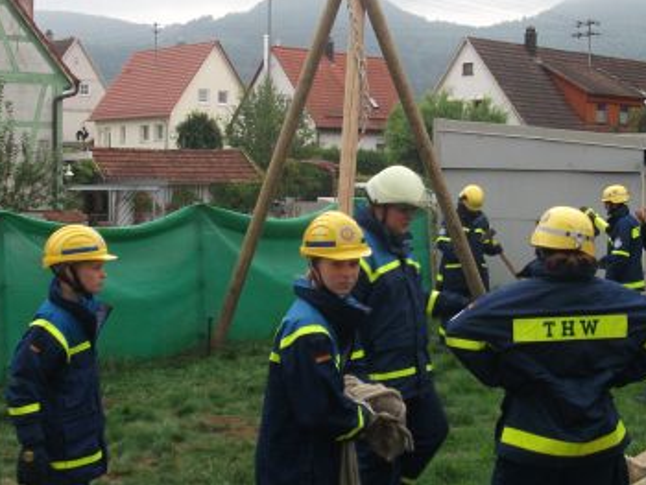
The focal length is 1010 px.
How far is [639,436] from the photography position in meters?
7.64

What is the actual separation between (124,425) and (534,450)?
4.97 meters

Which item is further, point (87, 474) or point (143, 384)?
point (143, 384)

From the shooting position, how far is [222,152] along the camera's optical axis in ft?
117

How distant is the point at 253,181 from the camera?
110ft

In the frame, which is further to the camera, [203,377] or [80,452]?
[203,377]

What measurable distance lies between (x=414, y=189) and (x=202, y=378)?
5.36m

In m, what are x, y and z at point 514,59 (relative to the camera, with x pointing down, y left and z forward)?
(-9.14, -9.54, 49.78)

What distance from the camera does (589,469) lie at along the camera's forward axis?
412 centimetres

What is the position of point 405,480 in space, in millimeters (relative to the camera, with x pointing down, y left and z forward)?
(1377, -480, 5932)

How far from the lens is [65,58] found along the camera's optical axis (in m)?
69.0

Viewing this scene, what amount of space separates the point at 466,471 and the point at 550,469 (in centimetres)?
281

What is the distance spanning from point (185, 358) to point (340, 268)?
23.7 feet

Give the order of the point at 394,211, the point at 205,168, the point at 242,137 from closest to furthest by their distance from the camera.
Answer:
the point at 394,211 → the point at 205,168 → the point at 242,137

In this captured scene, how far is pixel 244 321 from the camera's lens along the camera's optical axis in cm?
1191

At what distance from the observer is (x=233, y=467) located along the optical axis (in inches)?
281

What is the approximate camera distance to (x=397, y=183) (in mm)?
5294

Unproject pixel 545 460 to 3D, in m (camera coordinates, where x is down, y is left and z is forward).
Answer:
(0.86, -0.88, 4.01)

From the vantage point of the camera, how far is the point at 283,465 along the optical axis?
13.1 feet

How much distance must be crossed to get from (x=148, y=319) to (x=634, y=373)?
7404 mm

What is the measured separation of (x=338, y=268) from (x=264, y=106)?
37.8 metres

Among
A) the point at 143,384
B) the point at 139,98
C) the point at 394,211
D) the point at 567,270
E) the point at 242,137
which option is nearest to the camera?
the point at 567,270

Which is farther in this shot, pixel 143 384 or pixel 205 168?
pixel 205 168
